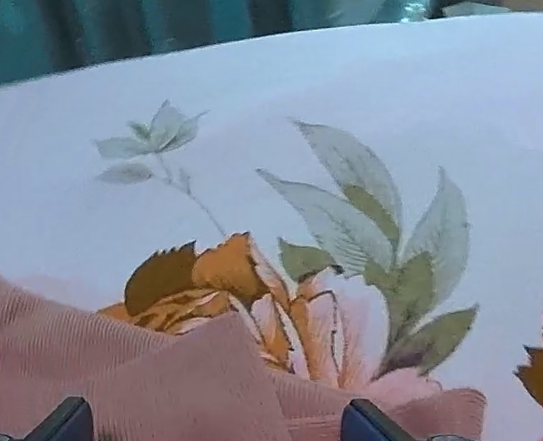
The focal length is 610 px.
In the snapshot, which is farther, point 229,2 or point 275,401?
point 229,2

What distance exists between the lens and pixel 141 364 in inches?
6.90

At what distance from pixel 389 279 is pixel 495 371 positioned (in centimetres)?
5.3

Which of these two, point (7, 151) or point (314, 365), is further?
point (7, 151)

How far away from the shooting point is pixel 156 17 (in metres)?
1.16

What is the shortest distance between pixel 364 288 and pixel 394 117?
0.11 m

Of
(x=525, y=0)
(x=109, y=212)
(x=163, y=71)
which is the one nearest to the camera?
(x=109, y=212)

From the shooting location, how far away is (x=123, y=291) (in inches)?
9.11

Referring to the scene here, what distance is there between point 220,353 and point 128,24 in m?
1.13

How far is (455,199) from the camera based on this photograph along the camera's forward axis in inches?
9.58

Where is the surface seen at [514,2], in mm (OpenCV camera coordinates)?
(474, -424, 1086)

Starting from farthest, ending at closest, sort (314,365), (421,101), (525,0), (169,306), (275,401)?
(525,0) → (421,101) → (169,306) → (314,365) → (275,401)

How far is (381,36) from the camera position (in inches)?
14.33

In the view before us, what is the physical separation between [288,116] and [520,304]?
5.79 inches

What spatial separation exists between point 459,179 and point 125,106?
0.18 m

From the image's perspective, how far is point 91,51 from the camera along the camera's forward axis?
120.1 cm

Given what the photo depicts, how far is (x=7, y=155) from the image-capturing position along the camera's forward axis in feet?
1.04

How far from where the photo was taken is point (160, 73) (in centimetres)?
35.8

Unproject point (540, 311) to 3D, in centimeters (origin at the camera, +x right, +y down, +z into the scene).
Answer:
(9.2, 3.0, 19.6)

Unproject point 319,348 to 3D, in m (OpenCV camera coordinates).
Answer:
(0.016, 0.042, 0.200)

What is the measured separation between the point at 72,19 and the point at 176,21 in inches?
8.87

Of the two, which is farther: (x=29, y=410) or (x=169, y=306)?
(x=169, y=306)

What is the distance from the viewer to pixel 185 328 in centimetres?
21.5
